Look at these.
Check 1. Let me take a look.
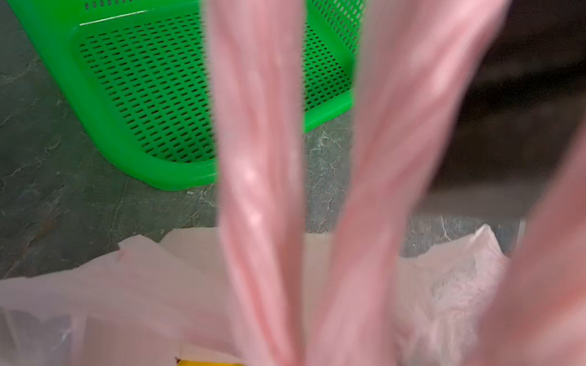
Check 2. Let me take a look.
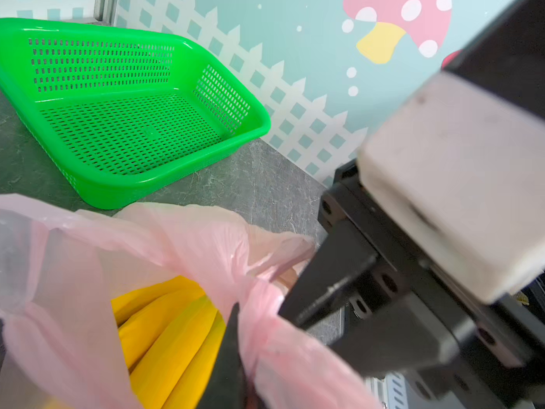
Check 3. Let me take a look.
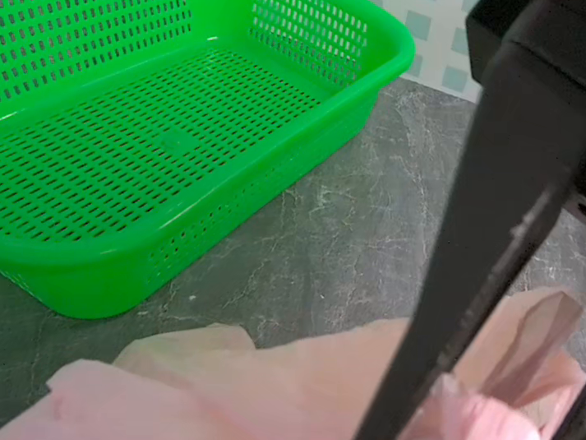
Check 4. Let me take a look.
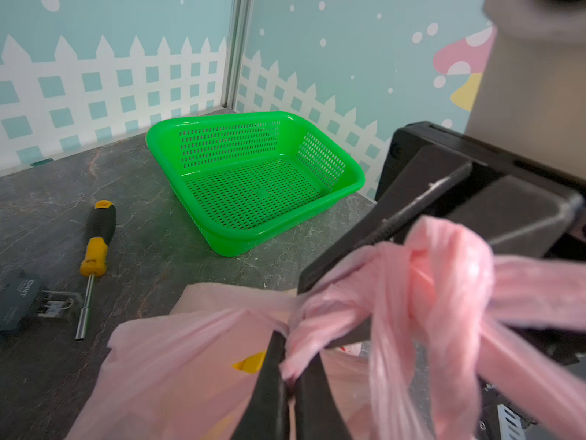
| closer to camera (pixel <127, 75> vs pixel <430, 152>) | Pixel <430, 152> |
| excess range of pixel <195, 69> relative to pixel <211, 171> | 0.103m |
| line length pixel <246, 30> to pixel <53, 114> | 0.481m |
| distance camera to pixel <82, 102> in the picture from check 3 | 0.553m |
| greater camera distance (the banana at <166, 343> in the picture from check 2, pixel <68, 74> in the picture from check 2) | Pixel <68, 74> in the picture from check 2 |
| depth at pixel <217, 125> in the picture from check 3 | 0.548m |
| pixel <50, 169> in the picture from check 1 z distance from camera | 0.353m |
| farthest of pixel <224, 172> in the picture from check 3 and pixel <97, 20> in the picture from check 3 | Pixel <97, 20> in the picture from check 3 |
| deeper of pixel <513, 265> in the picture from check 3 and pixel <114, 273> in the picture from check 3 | Pixel <114, 273> in the picture from check 3 |
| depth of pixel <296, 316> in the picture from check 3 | 0.414m |
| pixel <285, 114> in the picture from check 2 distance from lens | 0.644m |
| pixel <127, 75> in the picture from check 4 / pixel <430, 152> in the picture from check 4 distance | 0.596m |
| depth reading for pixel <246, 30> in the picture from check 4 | 0.648m |
